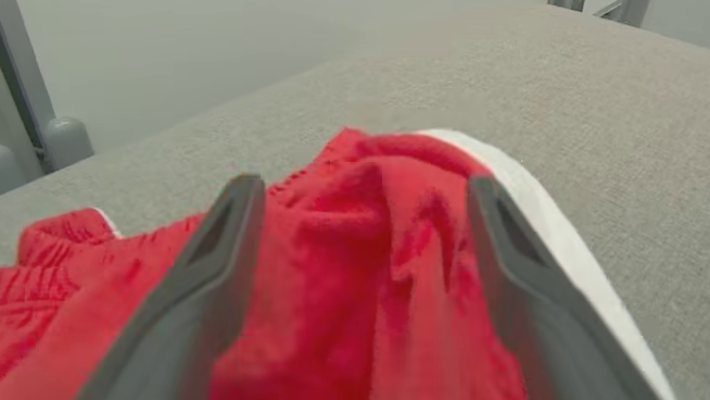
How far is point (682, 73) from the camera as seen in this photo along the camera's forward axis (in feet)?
1.23

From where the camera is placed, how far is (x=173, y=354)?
7.2 cm

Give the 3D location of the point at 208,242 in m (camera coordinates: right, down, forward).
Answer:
(-0.024, 0.007, 0.089)

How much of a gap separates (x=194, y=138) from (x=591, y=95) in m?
0.26

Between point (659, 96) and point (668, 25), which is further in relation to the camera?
point (668, 25)

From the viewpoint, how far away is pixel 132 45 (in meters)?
0.56

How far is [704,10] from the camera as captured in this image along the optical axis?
0.84 meters

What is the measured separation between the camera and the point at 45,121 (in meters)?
0.54

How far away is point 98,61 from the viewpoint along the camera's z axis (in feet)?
1.79

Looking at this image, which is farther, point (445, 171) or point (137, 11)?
point (137, 11)

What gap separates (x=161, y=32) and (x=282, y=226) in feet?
1.73

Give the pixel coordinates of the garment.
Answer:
[360,323]

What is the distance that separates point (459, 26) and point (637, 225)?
0.27 meters

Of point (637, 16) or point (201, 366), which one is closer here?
point (201, 366)

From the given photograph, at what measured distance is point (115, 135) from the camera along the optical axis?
0.60 m

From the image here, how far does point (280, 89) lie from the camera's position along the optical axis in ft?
1.22

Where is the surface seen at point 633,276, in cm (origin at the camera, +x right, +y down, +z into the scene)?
(11.8, 3.3, 22.2)

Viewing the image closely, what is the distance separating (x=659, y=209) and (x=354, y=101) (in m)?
0.19
